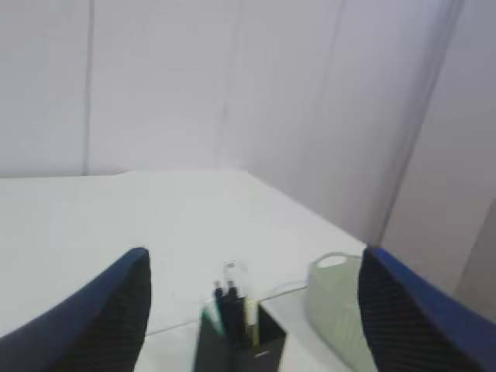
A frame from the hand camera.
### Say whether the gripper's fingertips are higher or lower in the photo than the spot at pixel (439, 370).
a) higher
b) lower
a

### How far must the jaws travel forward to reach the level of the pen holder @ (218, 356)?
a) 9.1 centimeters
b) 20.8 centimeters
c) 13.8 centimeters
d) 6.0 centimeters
b

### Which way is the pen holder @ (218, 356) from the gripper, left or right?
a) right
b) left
b

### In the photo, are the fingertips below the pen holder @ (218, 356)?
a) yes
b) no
b

